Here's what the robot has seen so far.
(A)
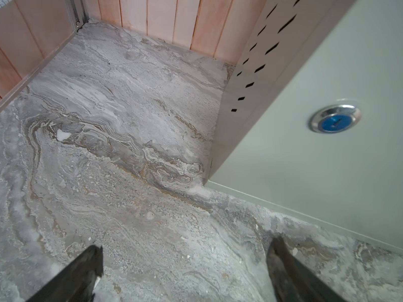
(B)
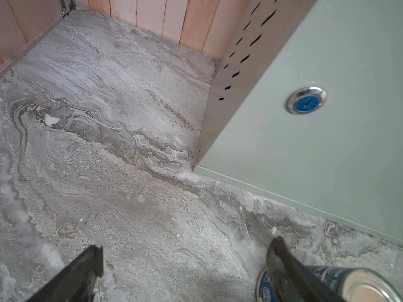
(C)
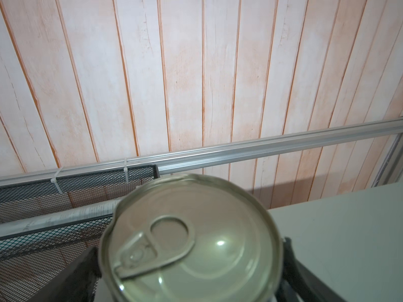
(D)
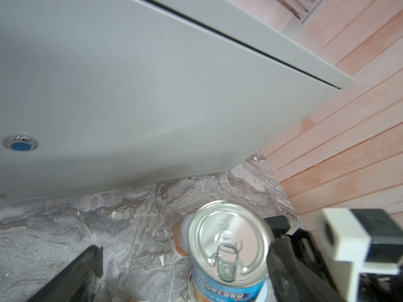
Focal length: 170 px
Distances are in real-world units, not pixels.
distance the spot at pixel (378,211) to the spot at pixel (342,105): 0.61 meters.
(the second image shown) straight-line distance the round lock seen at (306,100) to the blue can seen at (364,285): 0.17 meters.
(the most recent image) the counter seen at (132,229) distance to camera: 0.33 meters.
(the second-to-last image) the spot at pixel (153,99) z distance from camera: 0.30 meters.
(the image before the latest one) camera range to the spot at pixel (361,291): 0.16 meters.
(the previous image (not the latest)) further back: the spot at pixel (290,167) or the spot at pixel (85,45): The spot at pixel (290,167).
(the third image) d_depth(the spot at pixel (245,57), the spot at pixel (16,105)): 0.12 meters.
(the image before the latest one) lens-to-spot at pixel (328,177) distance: 0.56 meters.
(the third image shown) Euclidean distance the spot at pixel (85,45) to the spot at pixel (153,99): 0.12 meters.
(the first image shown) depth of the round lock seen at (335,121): 0.13 meters.
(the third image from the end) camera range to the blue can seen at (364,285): 0.17 meters.
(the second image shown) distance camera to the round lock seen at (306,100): 0.15 meters.
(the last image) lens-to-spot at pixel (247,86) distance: 0.23 meters.
